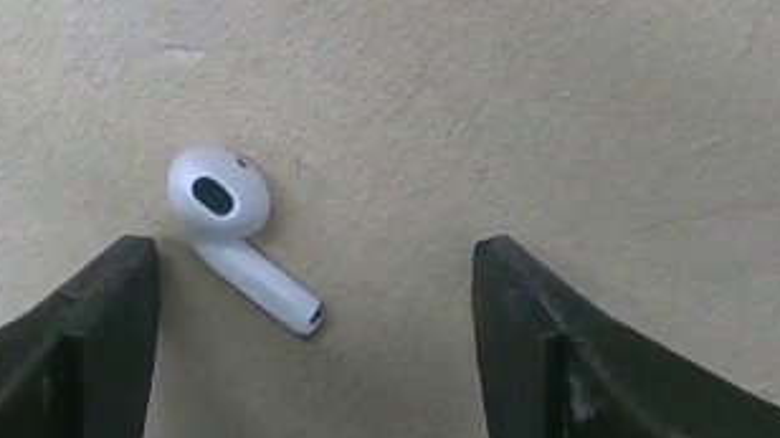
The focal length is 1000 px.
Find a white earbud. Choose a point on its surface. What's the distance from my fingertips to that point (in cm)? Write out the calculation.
Where the fingertips would meet: at (315, 258), depth ~ 15.0 cm
White earbud: at (219, 196), depth ~ 14.7 cm
Ahead = object depth - fingertip depth = 14.7 - 15.0 = -0.3 cm
Right of the fingertips ~ -1.4 cm
Down from the fingertips ~ -0.9 cm
Total distance = sqrt(ahead**2 + right**2 + down**2) = sqrt((-0.3)**2 + (-1.4)**2 + (-0.9)**2) = 1.7 cm
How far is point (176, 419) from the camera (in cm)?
15.7
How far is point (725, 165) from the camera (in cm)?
15.2
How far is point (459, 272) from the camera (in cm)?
15.4
